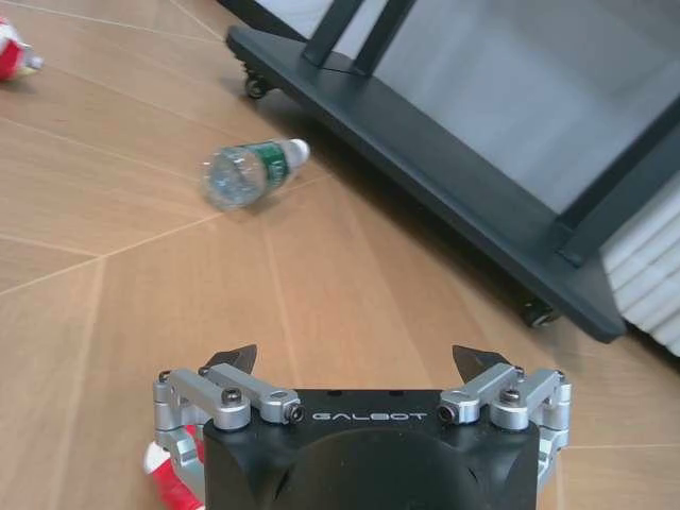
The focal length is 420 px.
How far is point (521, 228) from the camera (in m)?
0.613
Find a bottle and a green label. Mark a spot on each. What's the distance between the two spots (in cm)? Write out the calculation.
Bottle: at (244, 172), depth ≈ 39.3 cm
Green label: at (272, 156), depth ≈ 42.9 cm
Offset across the image ≈ 3.2 cm
Depth offset = 42.9 - 39.3 = 3.6 cm
Distance = √(offset across the image² + depth offset²) = √(3.2² + 3.6²) = 4.8 cm
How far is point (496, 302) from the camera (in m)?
0.595
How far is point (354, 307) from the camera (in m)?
0.413
